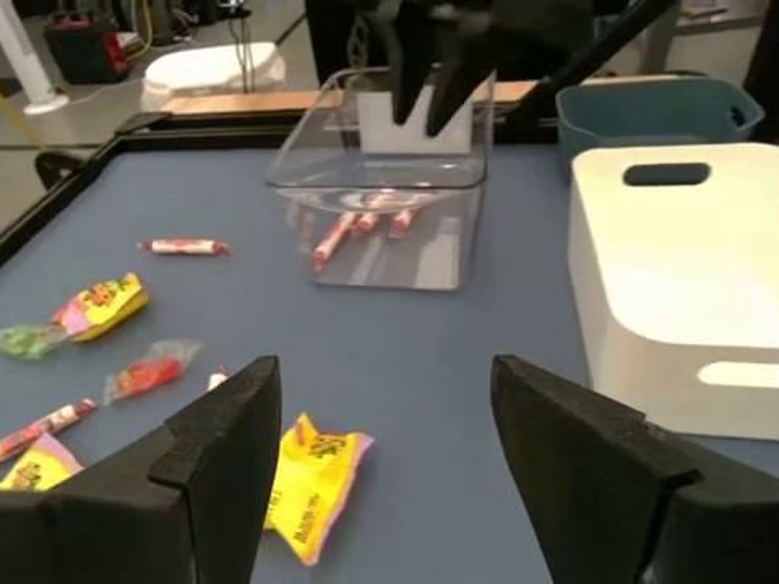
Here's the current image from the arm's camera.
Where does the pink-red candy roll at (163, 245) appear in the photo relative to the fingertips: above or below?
In the photo, the pink-red candy roll at (163, 245) is above the fingertips.
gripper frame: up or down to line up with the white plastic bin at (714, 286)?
You'd move down.
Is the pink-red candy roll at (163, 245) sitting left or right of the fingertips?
It's left for the pink-red candy roll at (163, 245).
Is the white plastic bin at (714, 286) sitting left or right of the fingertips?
It's right for the white plastic bin at (714, 286).
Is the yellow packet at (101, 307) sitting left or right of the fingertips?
It's left for the yellow packet at (101, 307).
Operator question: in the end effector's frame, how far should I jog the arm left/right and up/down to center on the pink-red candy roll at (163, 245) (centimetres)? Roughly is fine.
Shift 18 cm left and 7 cm down.
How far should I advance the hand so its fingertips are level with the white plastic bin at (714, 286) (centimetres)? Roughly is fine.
25 cm ahead.
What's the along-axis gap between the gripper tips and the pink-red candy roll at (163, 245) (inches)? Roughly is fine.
15 in forward.
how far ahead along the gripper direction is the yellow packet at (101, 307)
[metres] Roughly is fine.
0.30 m or so.
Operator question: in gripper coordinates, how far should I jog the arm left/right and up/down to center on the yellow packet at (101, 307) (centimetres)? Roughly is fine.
Move the gripper 21 cm left and 10 cm down.
